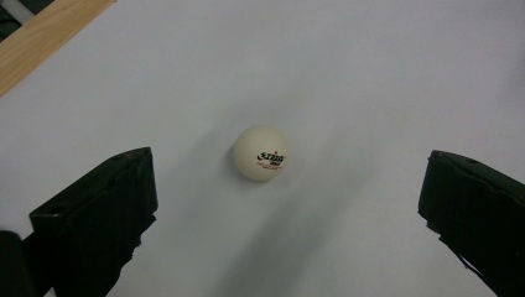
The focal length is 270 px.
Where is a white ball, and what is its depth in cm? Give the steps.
Position in the image: (261, 145)
Edges: (260, 125), (260, 180)
Size in the image = 180 - 125 = 55 px
True size: about 3.8 cm
Distance = focal length * true size / size in the image = 270 * 3.8 / 55 = 18.7 cm
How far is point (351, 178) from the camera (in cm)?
20.4
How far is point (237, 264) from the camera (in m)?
0.189
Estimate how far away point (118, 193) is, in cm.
6.9
